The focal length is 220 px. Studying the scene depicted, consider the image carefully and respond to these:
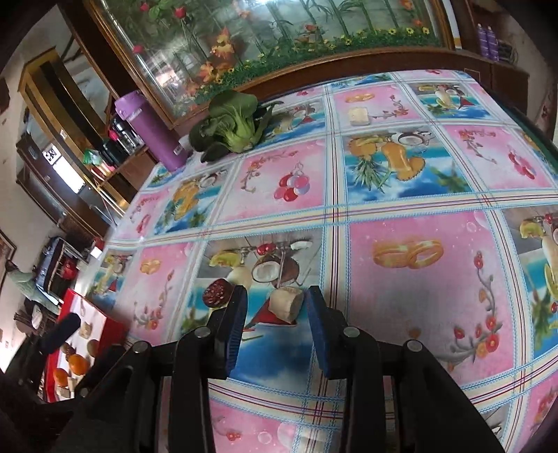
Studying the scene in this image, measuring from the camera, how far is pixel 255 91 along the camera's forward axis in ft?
3.169

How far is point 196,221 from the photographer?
0.263 m

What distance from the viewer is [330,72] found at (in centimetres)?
82.3

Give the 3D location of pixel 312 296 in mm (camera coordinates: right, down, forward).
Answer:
(20, 33, 112)

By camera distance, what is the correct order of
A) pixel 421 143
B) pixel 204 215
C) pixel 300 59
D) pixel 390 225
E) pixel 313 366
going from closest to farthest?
pixel 313 366 < pixel 390 225 < pixel 421 143 < pixel 204 215 < pixel 300 59

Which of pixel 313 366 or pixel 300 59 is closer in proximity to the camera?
pixel 313 366

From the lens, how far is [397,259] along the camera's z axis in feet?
0.438

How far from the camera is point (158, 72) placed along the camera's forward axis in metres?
0.922

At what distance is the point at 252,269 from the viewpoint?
181mm

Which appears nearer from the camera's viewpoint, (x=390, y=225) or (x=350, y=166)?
(x=390, y=225)

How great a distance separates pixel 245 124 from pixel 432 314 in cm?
32.8

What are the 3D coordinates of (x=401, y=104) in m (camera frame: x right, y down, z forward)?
(0.195, -0.205, 0.247)

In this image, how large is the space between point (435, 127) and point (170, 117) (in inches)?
58.35

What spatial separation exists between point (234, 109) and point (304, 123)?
0.374 feet

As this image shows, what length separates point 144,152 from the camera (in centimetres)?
117.1

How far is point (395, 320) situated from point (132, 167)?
1.737 metres

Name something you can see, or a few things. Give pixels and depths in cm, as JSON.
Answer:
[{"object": "pale cut fruit chunk", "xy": [285, 302], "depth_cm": 12.8}, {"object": "dark red round slice", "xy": [217, 293], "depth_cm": 16.6}]

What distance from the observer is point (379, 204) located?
0.545 feet
